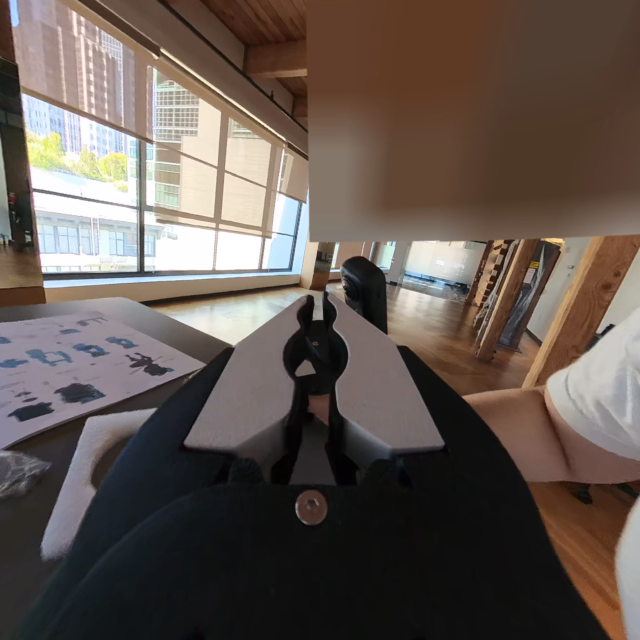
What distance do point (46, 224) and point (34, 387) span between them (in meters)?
3.519

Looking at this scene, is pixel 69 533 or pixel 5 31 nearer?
pixel 69 533

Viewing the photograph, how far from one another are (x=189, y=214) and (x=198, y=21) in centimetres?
208.3

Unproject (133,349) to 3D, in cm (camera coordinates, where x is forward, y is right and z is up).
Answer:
(39.7, -27.6, -4.4)

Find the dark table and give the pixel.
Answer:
[166,391]

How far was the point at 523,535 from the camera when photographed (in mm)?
49

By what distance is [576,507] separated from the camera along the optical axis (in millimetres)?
1510

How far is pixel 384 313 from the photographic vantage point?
24.7cm

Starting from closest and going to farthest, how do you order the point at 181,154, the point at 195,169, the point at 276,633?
the point at 276,633
the point at 181,154
the point at 195,169

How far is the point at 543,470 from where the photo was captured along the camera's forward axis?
0.331 m

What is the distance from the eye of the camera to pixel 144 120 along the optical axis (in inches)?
118.47

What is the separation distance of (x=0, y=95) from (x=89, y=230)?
1362mm

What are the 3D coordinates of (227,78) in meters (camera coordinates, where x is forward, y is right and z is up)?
(3.428, -1.181, 3.079)

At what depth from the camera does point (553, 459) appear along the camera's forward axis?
326mm

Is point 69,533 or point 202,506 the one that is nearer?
point 202,506

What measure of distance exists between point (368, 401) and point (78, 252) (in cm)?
398.6

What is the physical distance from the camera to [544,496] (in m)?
1.578

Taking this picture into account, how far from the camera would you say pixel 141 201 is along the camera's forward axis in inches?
130.59
